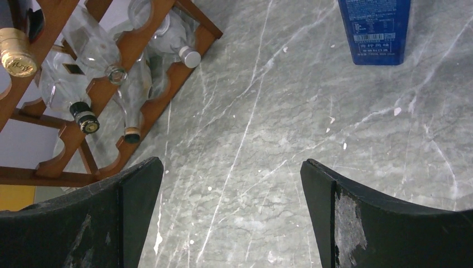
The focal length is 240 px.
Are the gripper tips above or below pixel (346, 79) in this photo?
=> Below
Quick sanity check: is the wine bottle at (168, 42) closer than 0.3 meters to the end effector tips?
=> No
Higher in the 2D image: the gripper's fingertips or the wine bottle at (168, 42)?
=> The wine bottle at (168, 42)
